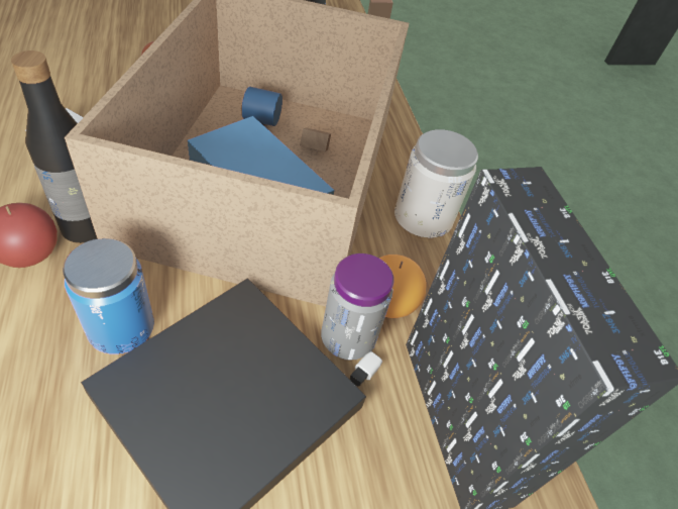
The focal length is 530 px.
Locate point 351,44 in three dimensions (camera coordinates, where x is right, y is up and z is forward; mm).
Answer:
(19, 316, 802)

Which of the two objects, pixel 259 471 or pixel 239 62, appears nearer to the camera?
pixel 259 471

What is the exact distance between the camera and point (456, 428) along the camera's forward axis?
49.9 cm

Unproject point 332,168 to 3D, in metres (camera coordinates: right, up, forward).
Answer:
(-0.010, 0.130, 0.798)

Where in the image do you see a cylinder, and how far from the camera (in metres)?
(261, 105), 0.809 metres

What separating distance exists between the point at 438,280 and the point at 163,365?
28.6cm

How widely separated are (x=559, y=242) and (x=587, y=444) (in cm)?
14.7

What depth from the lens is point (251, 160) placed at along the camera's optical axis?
0.694m

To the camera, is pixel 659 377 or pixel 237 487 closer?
pixel 659 377

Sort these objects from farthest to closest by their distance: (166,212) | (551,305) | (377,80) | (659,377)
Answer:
(377,80), (166,212), (551,305), (659,377)

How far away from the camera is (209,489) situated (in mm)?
461

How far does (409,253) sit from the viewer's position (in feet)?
2.328

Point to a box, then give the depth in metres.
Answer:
(223, 402), 0.513 metres

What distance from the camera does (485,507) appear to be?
0.485m

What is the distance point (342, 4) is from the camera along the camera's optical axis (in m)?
1.161

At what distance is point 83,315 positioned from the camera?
1.661 feet

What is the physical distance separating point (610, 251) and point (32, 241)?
2040 millimetres

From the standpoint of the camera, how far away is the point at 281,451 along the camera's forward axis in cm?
49.0

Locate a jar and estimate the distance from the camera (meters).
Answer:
(356,305), 0.515 meters

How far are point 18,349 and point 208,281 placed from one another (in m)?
0.211
